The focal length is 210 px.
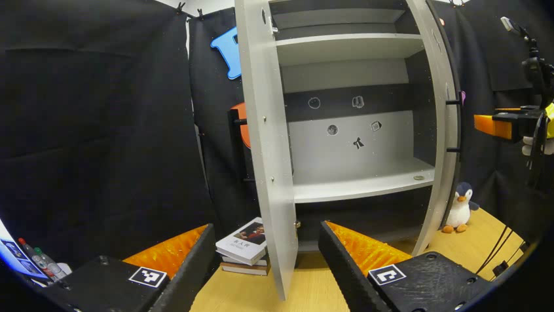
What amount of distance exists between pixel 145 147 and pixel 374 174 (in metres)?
0.854

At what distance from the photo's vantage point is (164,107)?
80.9 cm

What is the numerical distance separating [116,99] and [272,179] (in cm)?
70.1

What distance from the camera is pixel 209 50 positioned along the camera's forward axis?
93.0 centimetres

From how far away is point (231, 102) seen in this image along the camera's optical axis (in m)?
0.990

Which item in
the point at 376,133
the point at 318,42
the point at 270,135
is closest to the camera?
the point at 270,135

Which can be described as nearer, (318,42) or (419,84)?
(318,42)

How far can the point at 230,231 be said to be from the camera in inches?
45.84

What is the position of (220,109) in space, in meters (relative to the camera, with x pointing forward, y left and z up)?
(0.998, 0.285, 0.264)

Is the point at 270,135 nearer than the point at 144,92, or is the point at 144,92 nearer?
the point at 270,135

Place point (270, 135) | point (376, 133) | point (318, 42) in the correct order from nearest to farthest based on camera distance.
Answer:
point (270, 135) < point (318, 42) < point (376, 133)

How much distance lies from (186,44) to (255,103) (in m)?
1.015

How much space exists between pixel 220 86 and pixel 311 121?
0.552m

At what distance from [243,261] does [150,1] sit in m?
1.292

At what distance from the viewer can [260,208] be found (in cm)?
26.5

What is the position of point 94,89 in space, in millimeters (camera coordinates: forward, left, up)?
(480, 631, 238)

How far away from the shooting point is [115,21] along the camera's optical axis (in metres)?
0.456

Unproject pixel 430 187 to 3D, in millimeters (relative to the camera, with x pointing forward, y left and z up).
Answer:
(542, -500, -132)

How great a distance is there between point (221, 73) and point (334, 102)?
0.619m

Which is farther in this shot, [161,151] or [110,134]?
[161,151]

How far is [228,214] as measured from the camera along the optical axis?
1139mm

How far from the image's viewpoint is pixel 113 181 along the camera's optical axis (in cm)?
59.2

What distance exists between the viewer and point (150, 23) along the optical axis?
62.4 cm
